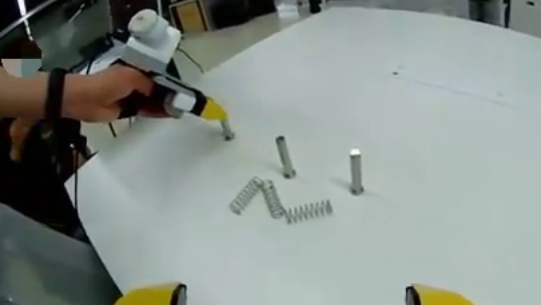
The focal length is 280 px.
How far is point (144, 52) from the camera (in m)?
0.297
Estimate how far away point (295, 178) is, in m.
0.359
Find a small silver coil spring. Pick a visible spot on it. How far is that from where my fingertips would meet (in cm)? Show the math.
Where the fingertips would meet: pixel (298, 295), depth ≈ 12.5 cm
Small silver coil spring: pixel (245, 197), depth ≈ 35.1 cm
Ahead = object depth − fingertip depth = 35.1 − 12.5 = 22.6 cm
Right of the fingertips ≈ -6.1 cm
Down from the fingertips ≈ -2.3 cm
Distance = √(ahead² + right² + down²) = √(22.6² + (-6.1)² + (-2.3)²) = 23.5 cm
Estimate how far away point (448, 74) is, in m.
0.494
